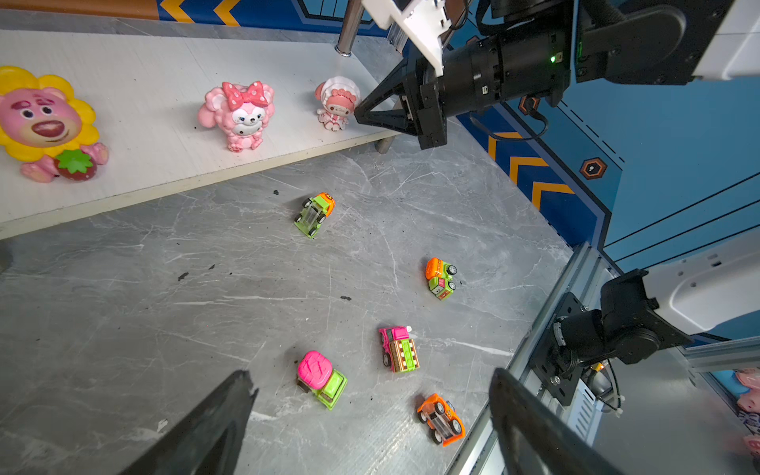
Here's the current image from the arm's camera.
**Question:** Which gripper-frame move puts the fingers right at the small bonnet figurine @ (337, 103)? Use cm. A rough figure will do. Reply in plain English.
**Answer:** 4 centimetres left, 7 centimetres up and 30 centimetres forward from the fingertips.

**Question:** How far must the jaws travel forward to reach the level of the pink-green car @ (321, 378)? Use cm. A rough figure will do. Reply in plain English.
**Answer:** Around 10 centimetres forward.

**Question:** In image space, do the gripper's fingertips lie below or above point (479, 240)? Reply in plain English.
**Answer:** The gripper's fingertips appear below point (479, 240) in the photo.

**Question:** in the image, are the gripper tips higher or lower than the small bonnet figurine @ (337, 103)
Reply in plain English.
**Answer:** In the image, the gripper tips appear lower than the small bonnet figurine @ (337, 103).

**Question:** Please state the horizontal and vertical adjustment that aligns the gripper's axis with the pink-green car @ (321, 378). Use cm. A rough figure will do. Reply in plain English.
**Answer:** To line the gripper up with the pink-green car @ (321, 378) in its own frame, it should move 4 centimetres left and 13 centimetres down.

